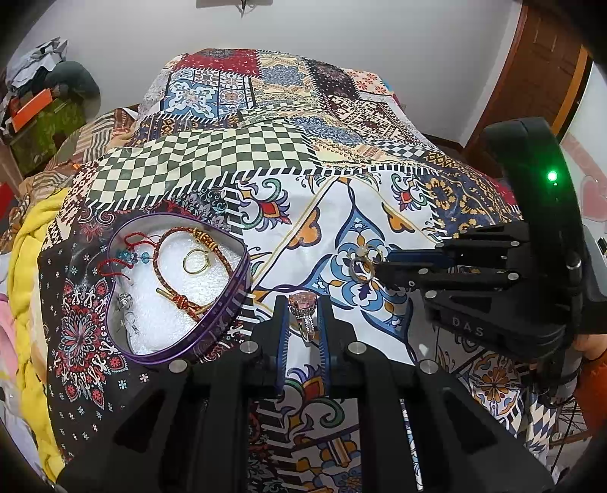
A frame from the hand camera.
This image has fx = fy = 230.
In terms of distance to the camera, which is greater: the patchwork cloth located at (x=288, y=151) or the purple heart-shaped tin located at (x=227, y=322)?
The patchwork cloth is deeper.

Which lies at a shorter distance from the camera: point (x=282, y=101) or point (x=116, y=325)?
It's point (x=116, y=325).

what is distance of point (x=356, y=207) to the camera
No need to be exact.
That's 194 mm.

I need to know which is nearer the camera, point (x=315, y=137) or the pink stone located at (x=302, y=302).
The pink stone located at (x=302, y=302), by the look of it.

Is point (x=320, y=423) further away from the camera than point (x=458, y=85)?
No

